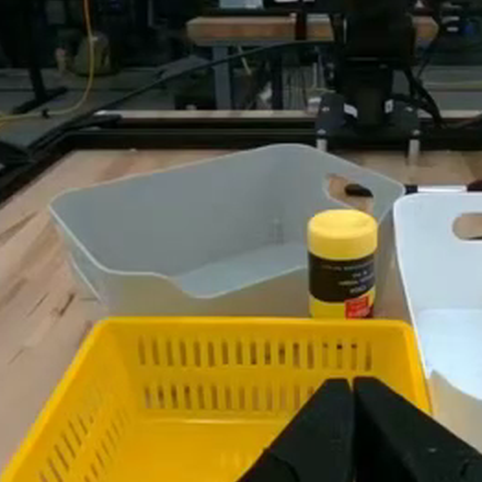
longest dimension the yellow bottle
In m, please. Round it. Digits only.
0.05
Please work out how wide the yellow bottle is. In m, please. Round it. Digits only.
0.03
